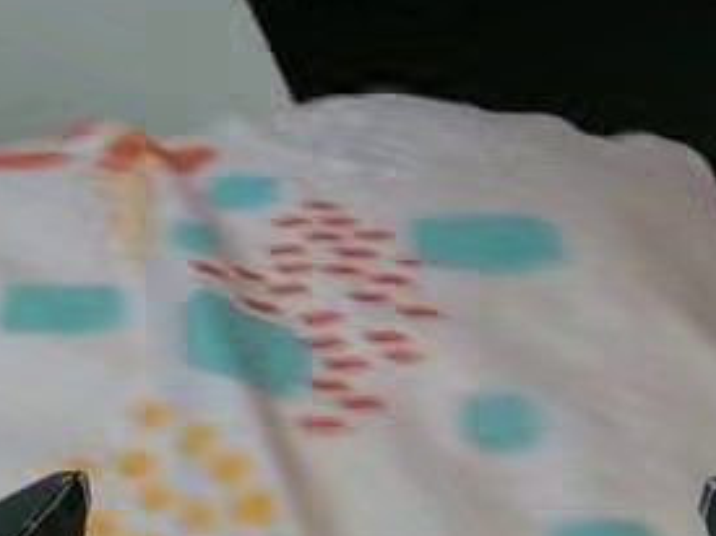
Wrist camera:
**Question:** Could you tell me how far apart pixel 631,534 and pixel 371,516 really are? Use mm.
**Answer:** 52

**Question:** In this picture, how far from the camera is pixel 118,240? Use mm.
**Answer:** 274

**Question:** Is pixel 631,534 nearer the camera than pixel 397,365, or is it the reverse?
**Answer:** pixel 631,534

**Question:** So how far away from us is pixel 131,482 in this picture? Use mm.
**Answer:** 217

**Question:** pixel 240,139 vs pixel 371,516, which is further away
**Answer:** pixel 240,139

